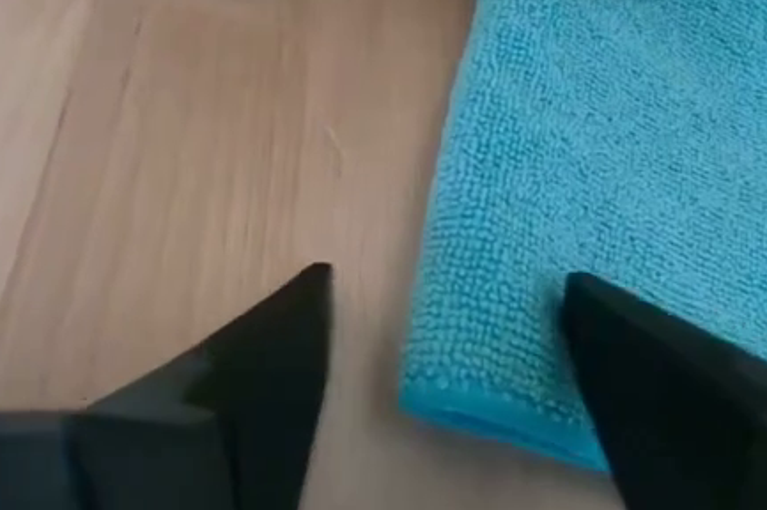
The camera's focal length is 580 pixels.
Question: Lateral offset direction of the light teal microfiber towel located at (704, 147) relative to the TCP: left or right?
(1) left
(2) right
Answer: 2

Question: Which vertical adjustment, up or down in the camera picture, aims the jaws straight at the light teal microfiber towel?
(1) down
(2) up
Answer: 2

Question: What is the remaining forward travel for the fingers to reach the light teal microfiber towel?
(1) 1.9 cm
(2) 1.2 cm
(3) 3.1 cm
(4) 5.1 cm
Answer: 4

